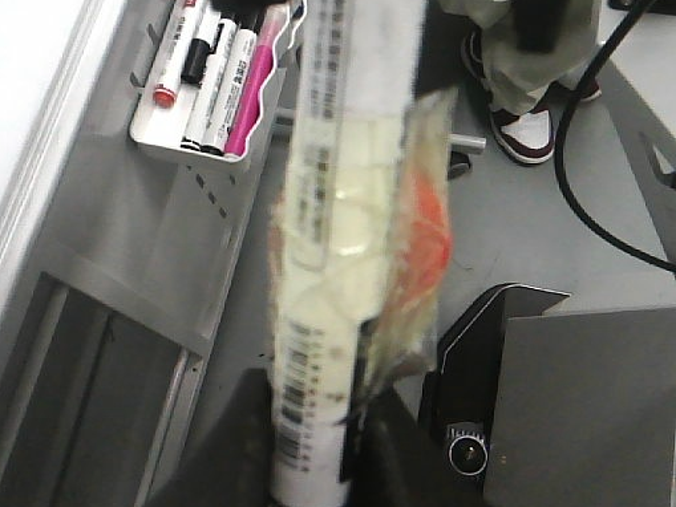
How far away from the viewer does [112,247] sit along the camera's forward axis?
449 millimetres

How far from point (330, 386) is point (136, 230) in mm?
417

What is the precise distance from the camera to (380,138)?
0.082 metres

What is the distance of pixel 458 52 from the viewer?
118.5 centimetres

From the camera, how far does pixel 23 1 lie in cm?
28.9

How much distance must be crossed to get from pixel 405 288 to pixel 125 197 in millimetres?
392

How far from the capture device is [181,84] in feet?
1.570

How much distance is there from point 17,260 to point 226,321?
74.1 centimetres

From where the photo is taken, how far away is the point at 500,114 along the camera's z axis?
3.688ft

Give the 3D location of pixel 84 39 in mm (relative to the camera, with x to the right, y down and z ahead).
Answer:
(-122, -103, 310)

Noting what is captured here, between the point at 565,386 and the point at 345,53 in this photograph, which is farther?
the point at 565,386

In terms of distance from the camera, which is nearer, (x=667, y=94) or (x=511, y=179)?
(x=667, y=94)

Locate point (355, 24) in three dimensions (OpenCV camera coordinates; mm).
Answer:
(2, -27, 78)

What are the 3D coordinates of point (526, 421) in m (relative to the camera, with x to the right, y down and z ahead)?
(0.213, 0.190, 0.762)

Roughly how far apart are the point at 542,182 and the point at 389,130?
1.116m

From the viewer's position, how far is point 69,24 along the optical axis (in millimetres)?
307

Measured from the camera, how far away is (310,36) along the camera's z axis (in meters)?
0.081

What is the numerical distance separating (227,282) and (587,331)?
378 mm

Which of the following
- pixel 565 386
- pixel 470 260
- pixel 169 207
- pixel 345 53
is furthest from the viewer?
pixel 470 260

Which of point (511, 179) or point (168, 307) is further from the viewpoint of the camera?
point (511, 179)

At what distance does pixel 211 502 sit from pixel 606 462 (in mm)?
584

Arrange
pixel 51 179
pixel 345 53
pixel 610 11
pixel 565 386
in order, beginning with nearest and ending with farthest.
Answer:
pixel 345 53, pixel 51 179, pixel 610 11, pixel 565 386

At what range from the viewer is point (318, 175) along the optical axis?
3.33 inches
